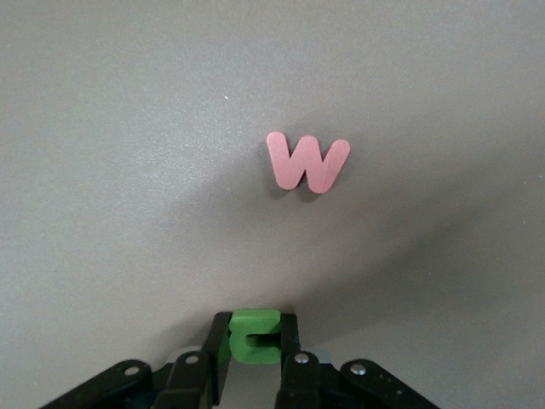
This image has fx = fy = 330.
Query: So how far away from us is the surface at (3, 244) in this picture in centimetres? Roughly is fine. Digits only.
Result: 15
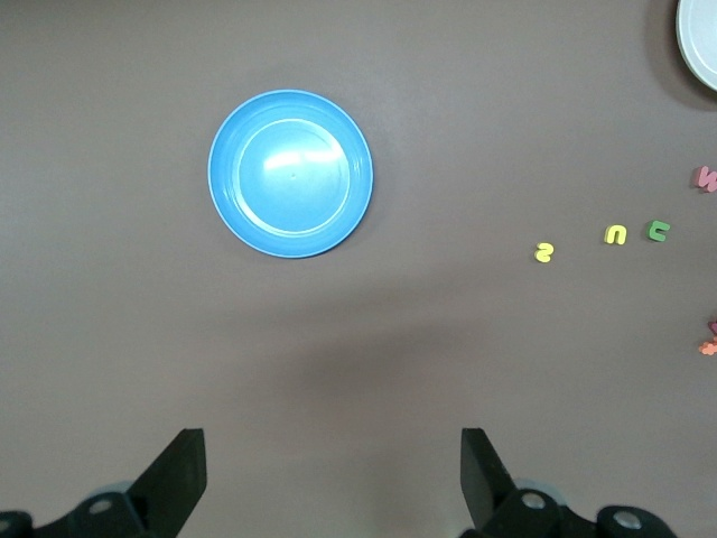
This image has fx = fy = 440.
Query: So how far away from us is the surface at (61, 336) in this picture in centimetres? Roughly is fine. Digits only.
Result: 57
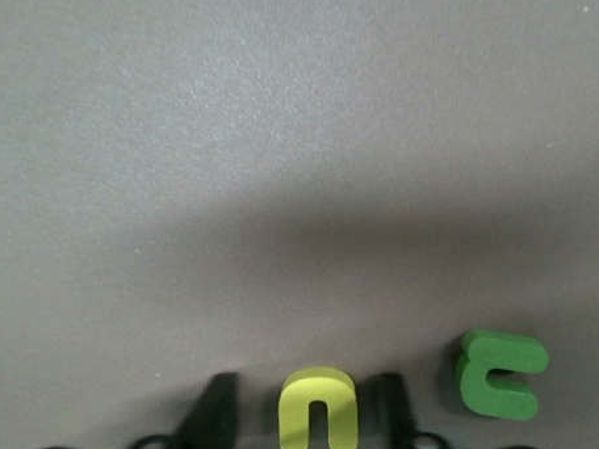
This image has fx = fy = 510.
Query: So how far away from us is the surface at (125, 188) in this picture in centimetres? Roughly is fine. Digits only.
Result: 15
